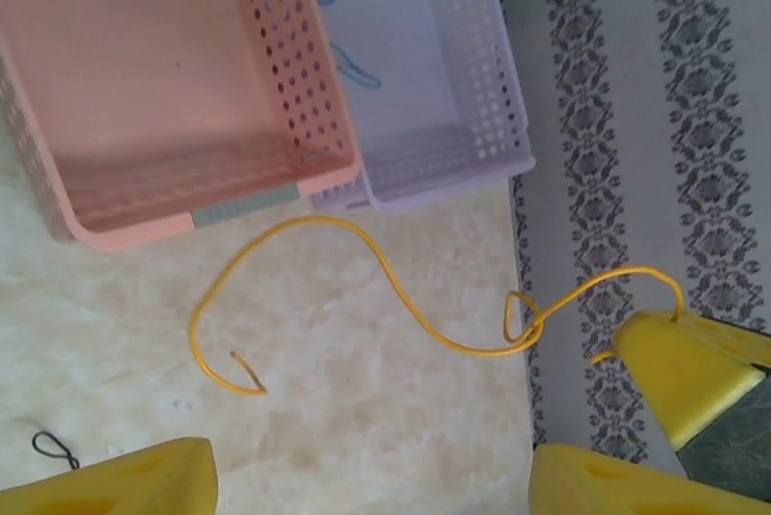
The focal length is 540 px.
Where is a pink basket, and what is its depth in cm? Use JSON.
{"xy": [163, 73], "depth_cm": 39.2}
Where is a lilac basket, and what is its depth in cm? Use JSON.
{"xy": [416, 19], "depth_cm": 58.8}
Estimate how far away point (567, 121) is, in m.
0.709
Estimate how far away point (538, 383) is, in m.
0.747
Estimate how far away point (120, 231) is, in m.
0.285
